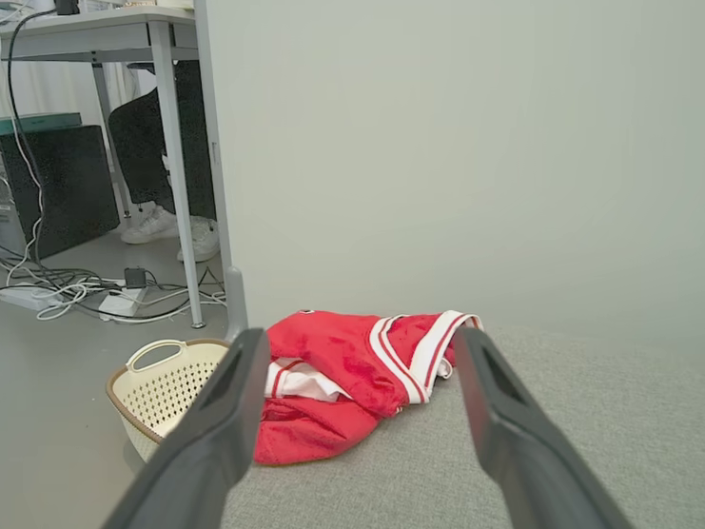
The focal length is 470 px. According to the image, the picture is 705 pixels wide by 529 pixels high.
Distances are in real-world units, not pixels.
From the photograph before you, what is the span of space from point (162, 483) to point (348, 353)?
318mm

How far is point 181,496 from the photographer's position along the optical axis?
0.063 m

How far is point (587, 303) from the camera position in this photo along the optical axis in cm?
79.1

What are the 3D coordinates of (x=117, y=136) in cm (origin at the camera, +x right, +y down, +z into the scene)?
(-105.4, -57.3, 219.9)

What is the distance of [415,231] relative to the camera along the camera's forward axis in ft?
2.879

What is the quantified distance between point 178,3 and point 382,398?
1.136m

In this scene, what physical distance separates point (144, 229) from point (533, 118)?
72.01 inches

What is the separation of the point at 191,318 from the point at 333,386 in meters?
1.152

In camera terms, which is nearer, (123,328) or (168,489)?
(168,489)

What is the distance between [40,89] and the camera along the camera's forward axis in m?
2.342

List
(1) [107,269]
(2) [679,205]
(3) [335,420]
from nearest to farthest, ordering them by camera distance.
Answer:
(3) [335,420] < (2) [679,205] < (1) [107,269]

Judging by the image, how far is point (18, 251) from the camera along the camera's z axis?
1811mm

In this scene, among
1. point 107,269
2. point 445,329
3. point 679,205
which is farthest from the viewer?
point 107,269

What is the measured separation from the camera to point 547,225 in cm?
78.1

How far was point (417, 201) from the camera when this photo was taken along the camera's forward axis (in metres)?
0.857

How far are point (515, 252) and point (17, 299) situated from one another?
149.8 centimetres

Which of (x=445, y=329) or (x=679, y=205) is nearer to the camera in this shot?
(x=445, y=329)

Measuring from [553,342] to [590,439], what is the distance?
0.174 meters

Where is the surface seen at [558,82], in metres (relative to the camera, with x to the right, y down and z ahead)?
(0.313, -0.275, 0.714)

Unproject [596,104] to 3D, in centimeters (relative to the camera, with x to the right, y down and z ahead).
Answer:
(36.6, -24.0, 70.2)

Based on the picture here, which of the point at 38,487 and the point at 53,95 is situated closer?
the point at 38,487

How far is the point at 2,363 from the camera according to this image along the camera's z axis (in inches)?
45.58

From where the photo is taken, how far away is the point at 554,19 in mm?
693
